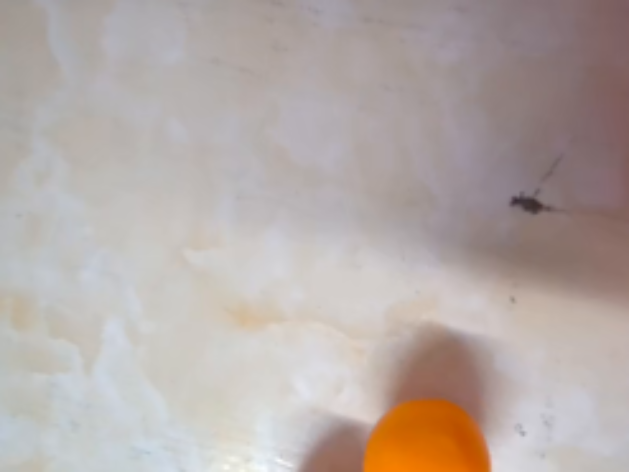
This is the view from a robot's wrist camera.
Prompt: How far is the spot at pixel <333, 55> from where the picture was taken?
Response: ~15 cm

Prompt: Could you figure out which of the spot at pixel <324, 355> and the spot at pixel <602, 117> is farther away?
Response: the spot at pixel <324, 355>

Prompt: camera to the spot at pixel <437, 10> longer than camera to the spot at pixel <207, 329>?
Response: no

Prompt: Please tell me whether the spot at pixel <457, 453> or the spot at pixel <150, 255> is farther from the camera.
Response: the spot at pixel <150, 255>

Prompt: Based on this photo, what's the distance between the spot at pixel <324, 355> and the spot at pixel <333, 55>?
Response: ~8 cm

